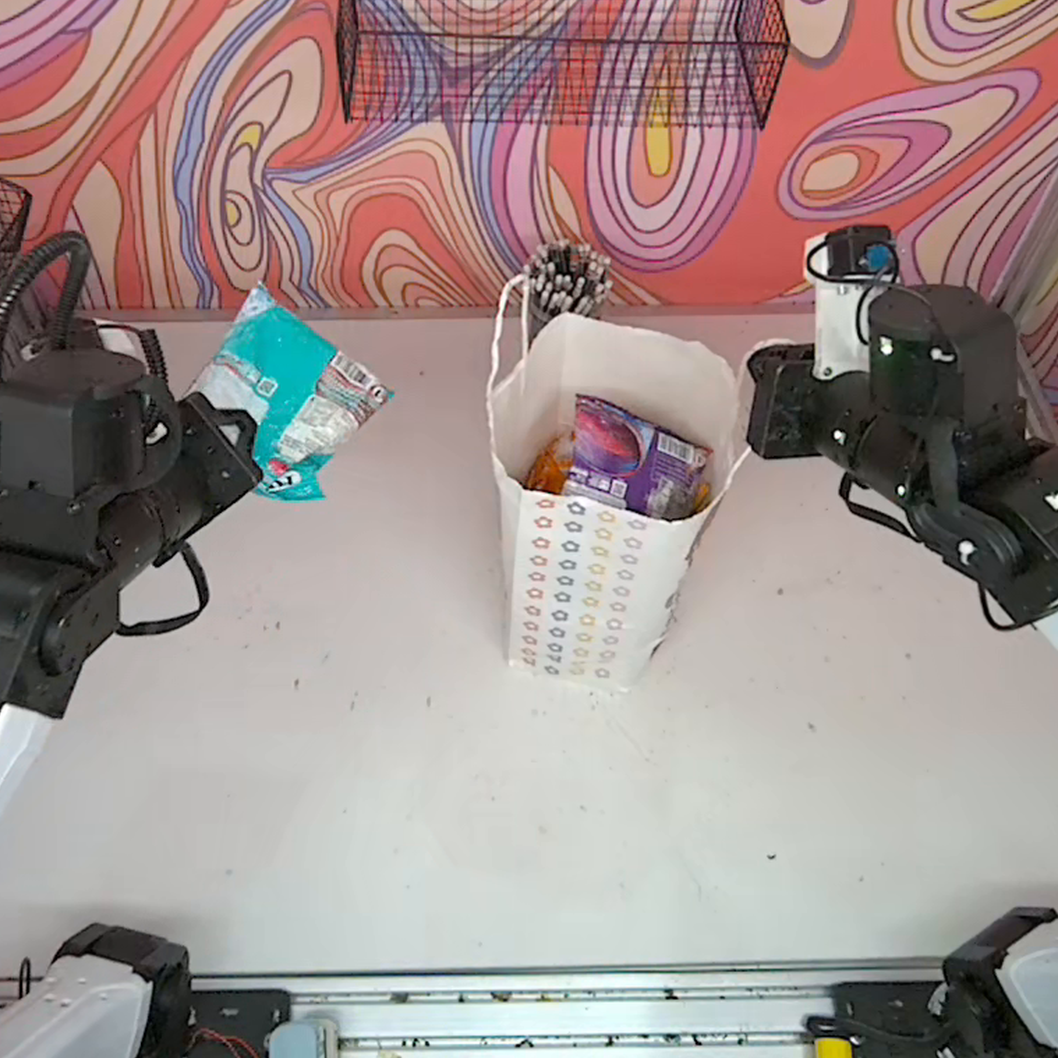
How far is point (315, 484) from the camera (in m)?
0.708
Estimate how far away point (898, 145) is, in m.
1.122
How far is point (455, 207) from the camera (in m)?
1.175
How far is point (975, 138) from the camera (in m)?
1.114
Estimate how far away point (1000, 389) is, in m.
0.515
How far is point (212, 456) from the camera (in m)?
0.597
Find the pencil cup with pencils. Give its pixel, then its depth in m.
(566, 278), 1.012 m
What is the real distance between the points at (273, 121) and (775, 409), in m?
0.677
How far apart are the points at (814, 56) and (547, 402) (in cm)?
47.0
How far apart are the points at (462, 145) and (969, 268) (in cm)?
64.8
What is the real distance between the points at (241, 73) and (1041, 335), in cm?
97.4
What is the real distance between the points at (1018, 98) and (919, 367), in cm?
72.3
